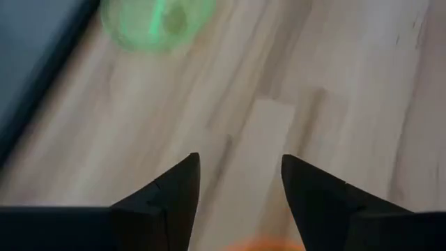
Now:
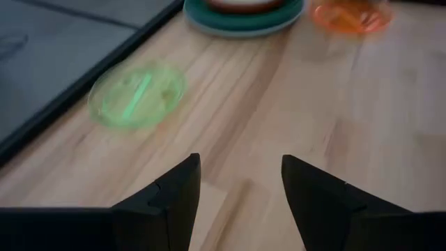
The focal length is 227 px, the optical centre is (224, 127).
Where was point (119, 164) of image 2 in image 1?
[162, 90]
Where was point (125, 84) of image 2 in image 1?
out of view
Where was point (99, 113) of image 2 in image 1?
[119, 35]
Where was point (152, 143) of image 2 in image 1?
[193, 60]
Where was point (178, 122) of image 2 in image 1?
[218, 30]
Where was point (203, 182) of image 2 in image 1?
[264, 98]
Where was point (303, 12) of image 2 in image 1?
out of view
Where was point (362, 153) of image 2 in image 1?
out of view
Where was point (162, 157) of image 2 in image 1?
[210, 76]
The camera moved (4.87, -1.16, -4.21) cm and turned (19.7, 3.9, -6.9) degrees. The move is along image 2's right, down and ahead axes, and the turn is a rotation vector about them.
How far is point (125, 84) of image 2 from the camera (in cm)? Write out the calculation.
In image 1: out of view, so can't triangulate
Estimated depth ≈ 37.8 cm
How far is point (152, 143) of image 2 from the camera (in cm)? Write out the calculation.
In image 1: (193, 60)
Lens distortion: small
With the camera's turn undone = (193, 60) rotated by (-19.7, -3.9, 6.9) degrees = (182, 135)
Disparity in x = 182 - 152 = 30 px
Pixels from centre = 182 - 224 = -42 px
Depth = (focal length × move right - pixels from centre × move ahead) / disparity = (227 × 4.87 - (-42) × (-4.21)) / 30 = (1105.49 - 176.82) / 30 = 928.67 / 30 = 31.0 cm
